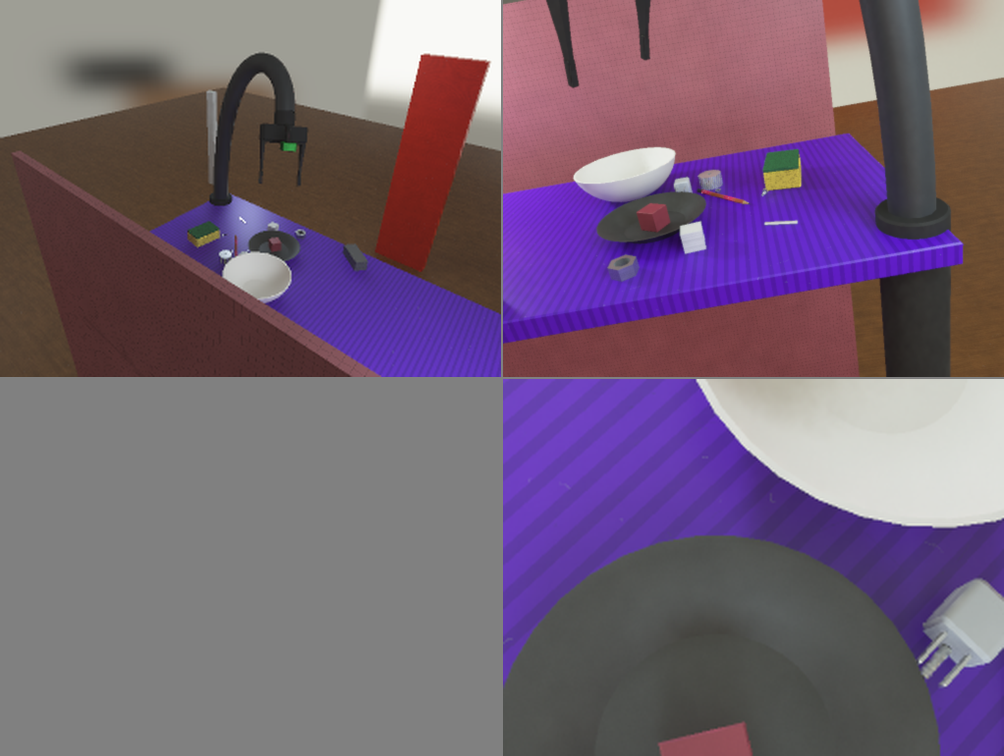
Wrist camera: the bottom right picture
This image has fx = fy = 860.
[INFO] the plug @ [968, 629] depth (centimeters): 33
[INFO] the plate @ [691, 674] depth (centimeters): 34
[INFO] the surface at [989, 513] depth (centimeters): 31
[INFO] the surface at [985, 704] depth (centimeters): 35
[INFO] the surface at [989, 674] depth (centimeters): 36
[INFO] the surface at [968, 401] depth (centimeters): 37
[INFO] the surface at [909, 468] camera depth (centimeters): 36
